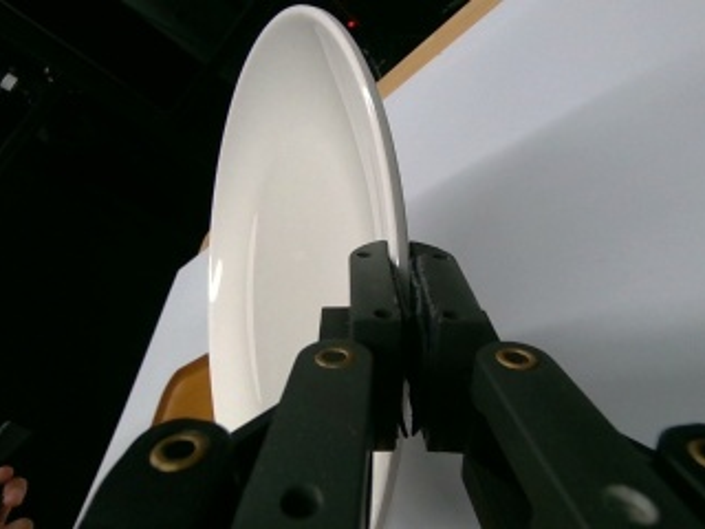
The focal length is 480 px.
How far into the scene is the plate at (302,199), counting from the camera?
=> 210 millimetres
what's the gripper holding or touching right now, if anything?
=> It's gripping the rim of a white dish.
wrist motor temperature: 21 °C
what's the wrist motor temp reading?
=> 21 °C
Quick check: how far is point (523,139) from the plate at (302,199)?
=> 162 millimetres
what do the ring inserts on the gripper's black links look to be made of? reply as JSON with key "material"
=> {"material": "brass"}
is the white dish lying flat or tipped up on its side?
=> tipped up on its side
